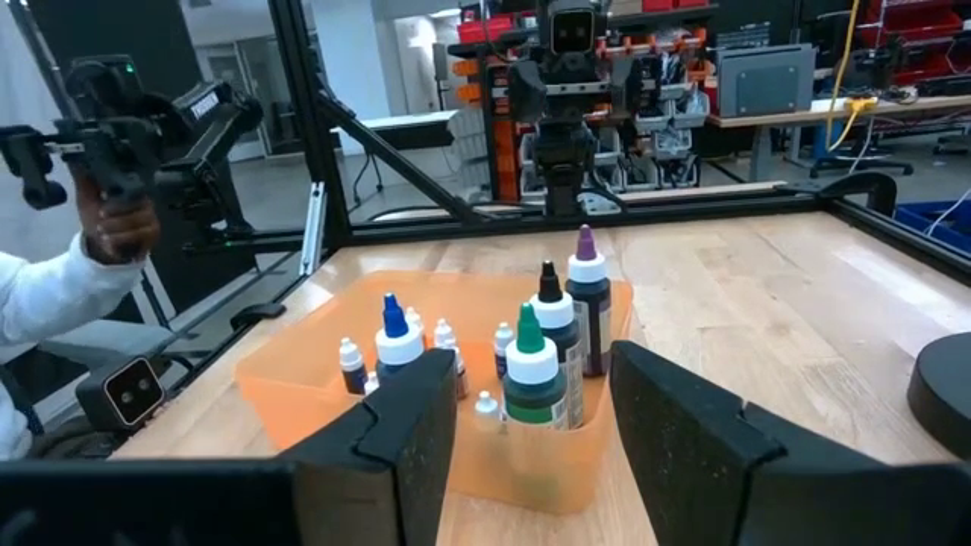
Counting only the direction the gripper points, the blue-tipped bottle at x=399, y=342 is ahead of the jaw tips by 170 millimeters.
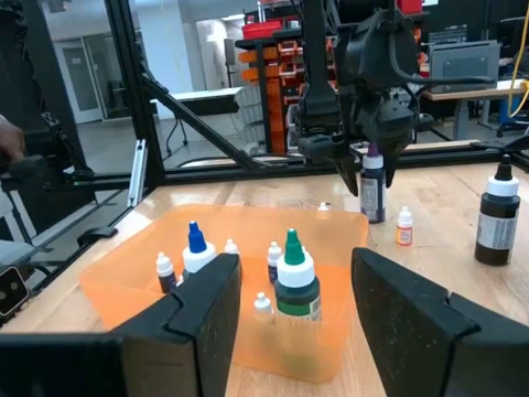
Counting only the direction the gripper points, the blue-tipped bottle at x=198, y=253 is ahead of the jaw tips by 168 millimeters.
